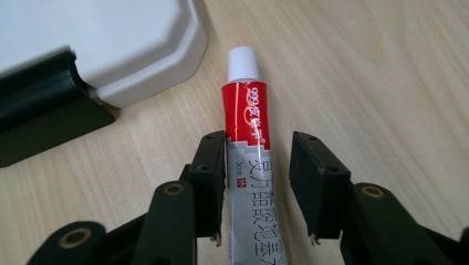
* **the white lid seen at (243, 70) width estimate:** 0.5 inches
* **the white lid seen at (243, 70) distance from viewpoint:** 4.3 inches
* **the tube seen at (256, 245) distance from viewpoint:** 3.8 inches
